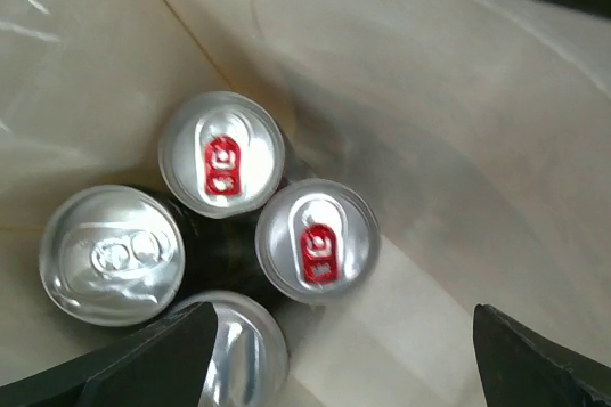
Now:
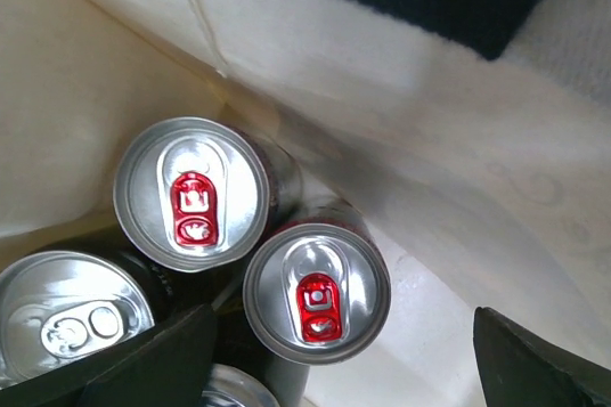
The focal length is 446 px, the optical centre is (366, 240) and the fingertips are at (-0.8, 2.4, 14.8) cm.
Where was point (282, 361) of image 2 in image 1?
[284, 304]
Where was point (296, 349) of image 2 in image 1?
[298, 288]
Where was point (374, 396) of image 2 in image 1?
[369, 391]
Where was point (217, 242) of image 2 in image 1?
[238, 194]
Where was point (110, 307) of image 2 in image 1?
[149, 237]
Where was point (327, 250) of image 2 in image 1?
[329, 206]
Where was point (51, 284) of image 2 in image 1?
[104, 214]
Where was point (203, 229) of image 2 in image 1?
[228, 183]
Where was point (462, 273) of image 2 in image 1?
[450, 265]
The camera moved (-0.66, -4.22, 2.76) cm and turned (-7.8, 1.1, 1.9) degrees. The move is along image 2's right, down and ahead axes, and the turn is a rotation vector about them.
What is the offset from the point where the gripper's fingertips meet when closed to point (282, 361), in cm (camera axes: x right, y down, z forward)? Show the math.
In image 1: (284, 304)
Lens distortion: small
Corrected for the turn = (284, 304) rotated by (7.8, -1.1, -1.9) degrees = (277, 246)
Shift in y = 246 − 361 = -115 px
Pixels from centre = 246 − 240 = 6 px
Depth = (focal length × move down − pixels from centre × move ahead) ÷ shift = (446 × (-4.22) − 6 × 2.76) ÷ (-115) = (-1882.12 − 16.56) ÷ (-115) = -1898.68 ÷ (-115) = 16.5 cm
Right of the camera = (x − centre x) × depth ÷ focal length = (282 − 366) × 16.5 ÷ 446 = -3.1 cm
Down from the camera = (y − centre y) × depth ÷ focal length = (361 − 240) × 16.5 ÷ 446 = 4.5 cm
Offset = (right, down, depth) − fingertips = (-3.1, 4.5, 16.5) − (-0.8, 2.4, 14.8) = (-2.3, 2.1, 1.7) cm
Between the fingers? no
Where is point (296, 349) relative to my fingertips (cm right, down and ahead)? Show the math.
In image 1: (298, 288)
Lens distortion: small
Corrected for the turn = (298, 288) rotated by (7.8, -1.1, -1.9) degrees = (290, 230)
Shift in y = 230 − 349 = -119 px
Pixels from centre = 230 − 240 = -10 px
Depth = (focal length × move down − pixels from centre × move ahead) ÷ shift = (446 × (-4.22) − (-10) × 2.76) ÷ (-119) = (-1882.12 − (-27.6)) ÷ (-119) = -1854.52 ÷ (-119) = 15.6 cm
Right of the camera = (x − centre x) × depth ÷ focal length = (296 − 366) × 15.6 ÷ 446 = -2.4 cm
Down from the camera = (y − centre y) × depth ÷ focal length = (349 − 240) × 15.6 ÷ 446 = 3.8 cm
Offset = (right, down, depth) − fingertips = (-2.4, 3.8, 15.6) − (-0.8, 2.4, 14.8) = (-1.6, 1.4, 0.8) cm
Between the fingers? maybe
